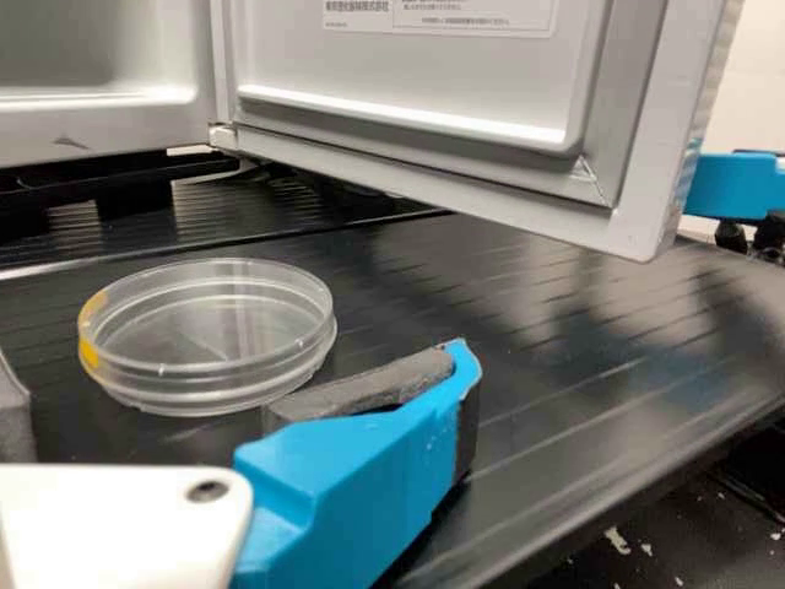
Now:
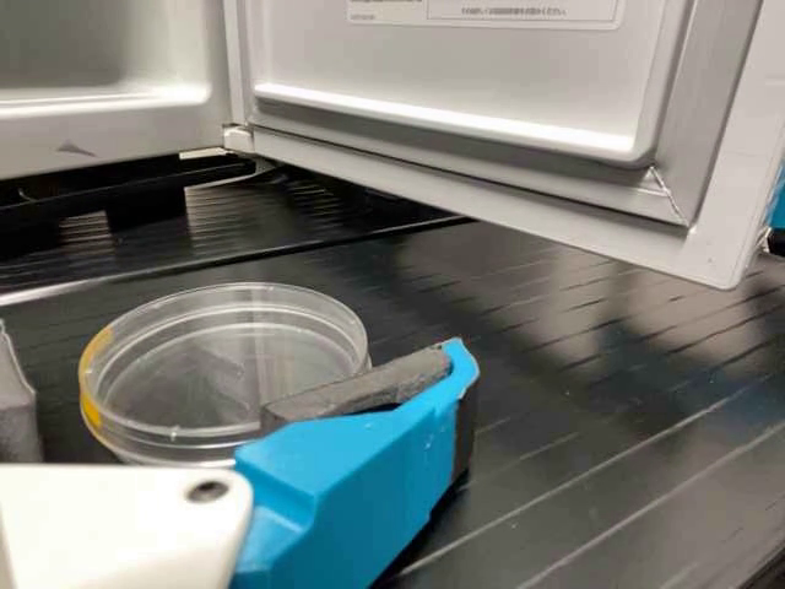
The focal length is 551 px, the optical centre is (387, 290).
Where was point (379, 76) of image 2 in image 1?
[351, 78]
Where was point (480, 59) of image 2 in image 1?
[438, 63]
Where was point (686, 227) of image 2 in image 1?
[609, 208]
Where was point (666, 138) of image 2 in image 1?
[591, 130]
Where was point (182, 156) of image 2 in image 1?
[169, 152]
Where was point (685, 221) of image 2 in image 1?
[608, 203]
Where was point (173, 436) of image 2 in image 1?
[163, 371]
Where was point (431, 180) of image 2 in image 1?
[397, 172]
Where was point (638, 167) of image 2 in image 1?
[569, 156]
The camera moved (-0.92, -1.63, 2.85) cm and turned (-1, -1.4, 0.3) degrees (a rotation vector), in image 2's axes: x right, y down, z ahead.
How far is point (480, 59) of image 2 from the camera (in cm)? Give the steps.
Same point in image 1: (438, 63)
Lens distortion: small
Without the rotation = (438, 63) rotated by (1, 1.4, -0.3) degrees = (451, 51)
Disparity in x = 451 - 480 = -29 px
Pixels from centre = 451 - 387 = 64 px
Depth = (focal length · move right - pixels from centre · move ahead) / disparity = (551 · (-0.92) - 64 · 2.85) / (-29) = (-506.92 - 182.4) / (-29) = -689.32 / (-29) = 23.8 cm
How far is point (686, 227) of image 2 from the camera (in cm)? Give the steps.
Same point in image 1: (609, 208)
Lens distortion: small
Without the rotation = (609, 208) rotated by (1, 1.4, -0.3) degrees = (625, 196)
Disparity in x = 625 - 686 = -61 px
Pixels from centre = 625 - 387 = 238 px
Depth = (focal length · move right - pixels from centre · move ahead) / disparity = (551 · (-0.92) - 238 · 2.85) / (-61) = (-506.92 - 678.3) / (-61) = -1185.22 / (-61) = 19.4 cm
